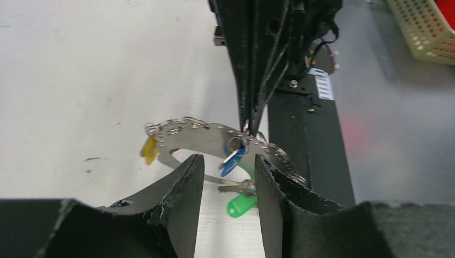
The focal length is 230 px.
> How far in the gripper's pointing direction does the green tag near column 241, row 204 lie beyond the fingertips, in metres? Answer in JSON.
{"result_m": 0.037}
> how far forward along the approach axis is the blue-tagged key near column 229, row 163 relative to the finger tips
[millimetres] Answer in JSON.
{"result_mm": 24}
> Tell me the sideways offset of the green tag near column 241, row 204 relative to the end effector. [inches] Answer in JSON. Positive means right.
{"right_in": 0.6}
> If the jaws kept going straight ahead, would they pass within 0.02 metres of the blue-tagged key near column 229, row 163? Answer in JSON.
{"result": false}
